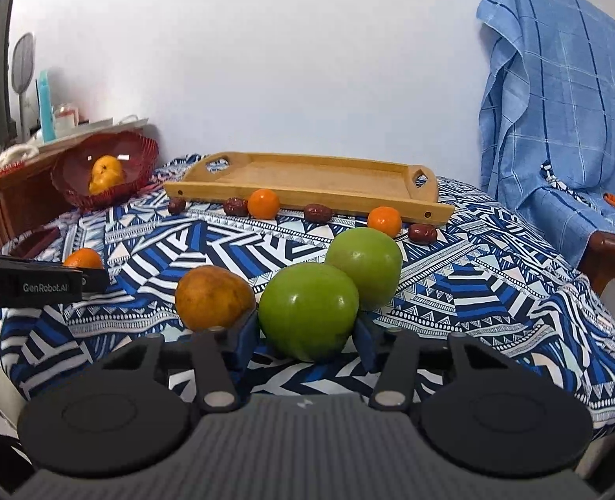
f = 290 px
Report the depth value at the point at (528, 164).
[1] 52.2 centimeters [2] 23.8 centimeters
[1]
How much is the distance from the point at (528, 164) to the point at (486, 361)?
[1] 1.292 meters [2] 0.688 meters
[2]
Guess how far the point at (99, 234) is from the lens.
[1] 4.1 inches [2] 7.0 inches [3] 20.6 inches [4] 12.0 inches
[4]
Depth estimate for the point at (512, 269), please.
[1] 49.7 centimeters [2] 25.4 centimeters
[2]
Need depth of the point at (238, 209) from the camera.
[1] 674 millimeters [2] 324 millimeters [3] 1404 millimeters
[2]
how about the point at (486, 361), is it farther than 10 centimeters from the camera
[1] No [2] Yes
[1]
